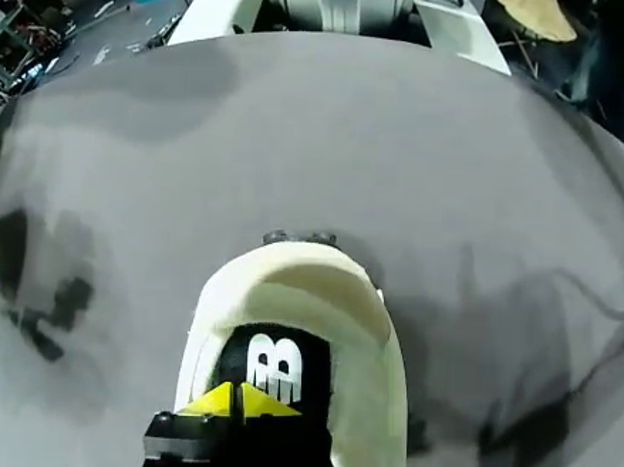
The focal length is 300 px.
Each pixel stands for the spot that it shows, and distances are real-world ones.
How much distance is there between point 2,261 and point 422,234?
0.413 m

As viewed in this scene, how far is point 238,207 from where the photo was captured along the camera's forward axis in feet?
0.661

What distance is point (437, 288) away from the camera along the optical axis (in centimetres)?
18.2

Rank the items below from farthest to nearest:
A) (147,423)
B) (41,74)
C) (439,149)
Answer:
1. (41,74)
2. (439,149)
3. (147,423)

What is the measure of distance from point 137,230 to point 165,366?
0.105m

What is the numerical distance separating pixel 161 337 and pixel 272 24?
797 mm

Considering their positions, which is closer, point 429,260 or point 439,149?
point 429,260

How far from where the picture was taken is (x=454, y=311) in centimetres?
17.7

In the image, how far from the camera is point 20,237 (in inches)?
8.09

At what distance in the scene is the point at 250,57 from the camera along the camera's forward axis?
248 millimetres

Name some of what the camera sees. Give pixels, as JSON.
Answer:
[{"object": "shoe", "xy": [363, 362]}]

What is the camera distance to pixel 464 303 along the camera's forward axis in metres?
0.178

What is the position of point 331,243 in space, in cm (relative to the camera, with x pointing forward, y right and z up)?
(19.0, 1.3, -0.6)

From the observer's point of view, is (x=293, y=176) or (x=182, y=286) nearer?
(x=182, y=286)

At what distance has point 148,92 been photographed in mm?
243

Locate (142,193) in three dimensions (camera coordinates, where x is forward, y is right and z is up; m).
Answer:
(0.209, -0.130, 0.035)

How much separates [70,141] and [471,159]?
380 millimetres

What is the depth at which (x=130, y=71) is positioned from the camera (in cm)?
25.8
